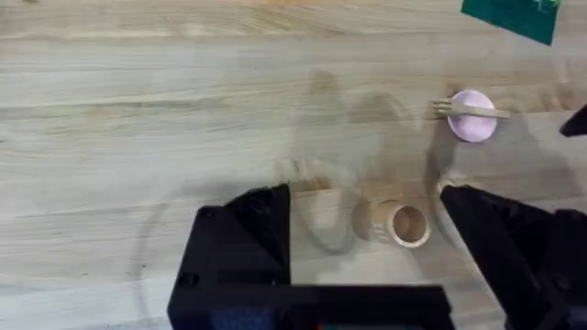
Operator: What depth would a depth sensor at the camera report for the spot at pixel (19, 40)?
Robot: ~43.3 cm.
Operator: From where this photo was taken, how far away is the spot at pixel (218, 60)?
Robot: ~46.6 cm.
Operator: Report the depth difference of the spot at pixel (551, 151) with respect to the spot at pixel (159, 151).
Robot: ~8.0 cm.
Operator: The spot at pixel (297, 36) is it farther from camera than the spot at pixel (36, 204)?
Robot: Yes.
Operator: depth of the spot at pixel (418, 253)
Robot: ~46.7 cm.
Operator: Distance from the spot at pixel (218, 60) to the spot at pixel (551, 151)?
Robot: ~52.4 cm.
